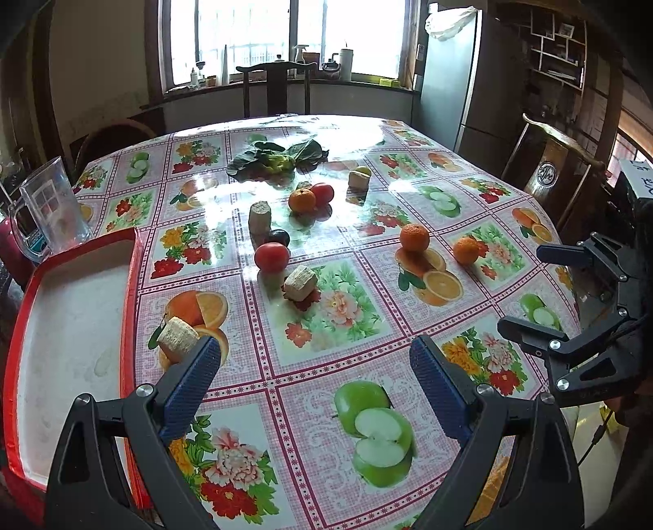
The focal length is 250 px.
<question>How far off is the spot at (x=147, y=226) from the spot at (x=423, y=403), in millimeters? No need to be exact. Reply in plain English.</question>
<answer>It comes to 391 millimeters.</answer>
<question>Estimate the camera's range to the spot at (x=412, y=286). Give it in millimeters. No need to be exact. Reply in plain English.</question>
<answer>Somewhere near 246 millimeters.</answer>
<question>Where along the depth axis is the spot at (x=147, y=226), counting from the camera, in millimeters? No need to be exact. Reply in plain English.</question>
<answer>I'd estimate 303 millimeters.</answer>
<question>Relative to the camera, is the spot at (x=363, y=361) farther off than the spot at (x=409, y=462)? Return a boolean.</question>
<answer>True</answer>
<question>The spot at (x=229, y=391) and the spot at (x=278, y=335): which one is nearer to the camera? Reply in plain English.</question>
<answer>The nearer one is the spot at (x=229, y=391).</answer>
